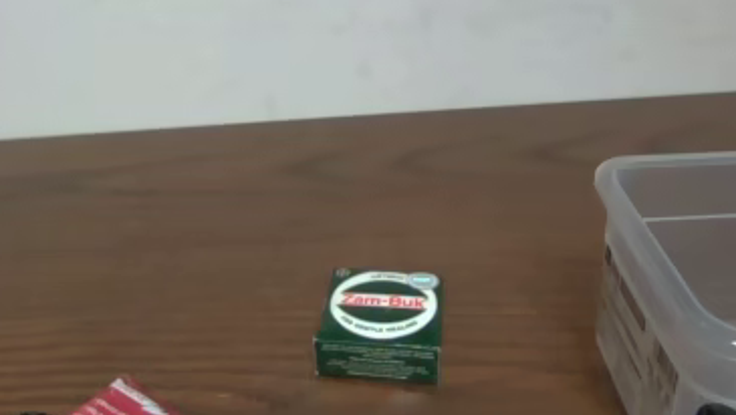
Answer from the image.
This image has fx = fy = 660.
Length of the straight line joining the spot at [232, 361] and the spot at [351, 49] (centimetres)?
~33 centimetres
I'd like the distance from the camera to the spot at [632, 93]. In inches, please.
Roughly 24 inches.
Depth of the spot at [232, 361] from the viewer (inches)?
Roughly 14 inches from the viewpoint.
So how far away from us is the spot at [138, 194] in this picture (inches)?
Approximately 20 inches.
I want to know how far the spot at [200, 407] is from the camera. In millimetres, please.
The camera is 321 millimetres from the spot at [200, 407].
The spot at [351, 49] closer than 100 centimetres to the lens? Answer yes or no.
Yes
